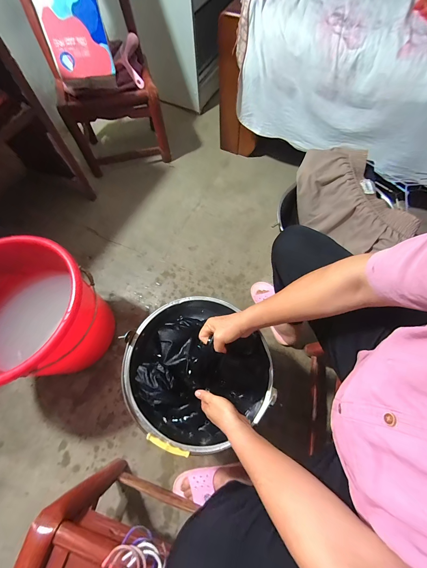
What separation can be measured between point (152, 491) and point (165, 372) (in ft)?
1.151

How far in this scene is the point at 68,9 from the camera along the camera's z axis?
2.204 feet

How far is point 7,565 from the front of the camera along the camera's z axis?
2.063 ft

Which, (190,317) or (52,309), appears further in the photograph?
(52,309)

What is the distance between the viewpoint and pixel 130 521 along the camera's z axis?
64.2cm

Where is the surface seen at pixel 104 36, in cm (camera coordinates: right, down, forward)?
(-33.2, -75.2, 72.2)

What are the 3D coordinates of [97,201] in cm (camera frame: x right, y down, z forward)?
(-49.9, -35.6, 102.1)

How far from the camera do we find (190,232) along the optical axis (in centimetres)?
101.2

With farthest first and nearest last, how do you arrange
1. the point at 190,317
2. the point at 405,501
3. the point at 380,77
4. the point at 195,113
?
1. the point at 195,113
2. the point at 380,77
3. the point at 190,317
4. the point at 405,501

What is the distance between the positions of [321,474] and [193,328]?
1.198 feet

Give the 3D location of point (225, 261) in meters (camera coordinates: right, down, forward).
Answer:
(0.046, -0.089, 0.954)

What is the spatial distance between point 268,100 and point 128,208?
2.243 ft

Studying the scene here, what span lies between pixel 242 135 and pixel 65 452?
53.04 inches

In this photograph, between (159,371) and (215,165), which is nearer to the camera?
(159,371)

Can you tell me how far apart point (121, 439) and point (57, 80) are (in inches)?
48.85

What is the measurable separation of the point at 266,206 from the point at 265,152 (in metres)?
0.265

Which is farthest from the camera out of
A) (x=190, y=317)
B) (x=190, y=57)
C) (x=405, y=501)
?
(x=190, y=57)

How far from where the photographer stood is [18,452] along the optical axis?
2.376 ft

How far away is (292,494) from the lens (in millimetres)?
305

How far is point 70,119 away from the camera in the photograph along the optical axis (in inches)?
35.42

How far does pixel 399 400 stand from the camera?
0.801 feet

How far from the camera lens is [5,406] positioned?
0.778 m

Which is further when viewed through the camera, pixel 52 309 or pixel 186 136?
pixel 186 136
